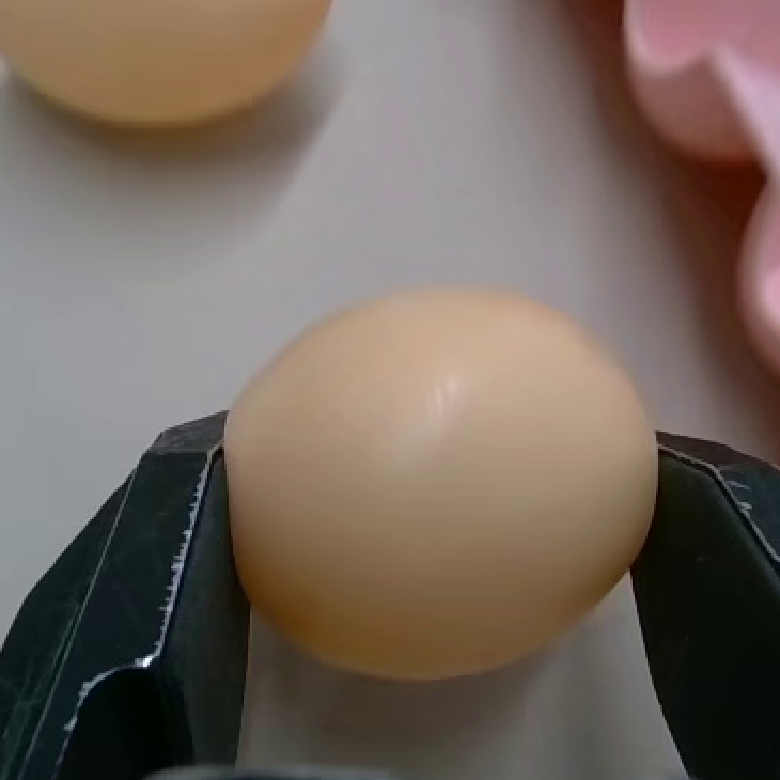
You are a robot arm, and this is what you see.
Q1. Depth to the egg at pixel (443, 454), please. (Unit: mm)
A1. 74 mm or so.

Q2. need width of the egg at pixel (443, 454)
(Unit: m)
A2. About 0.041 m, judging by the image.

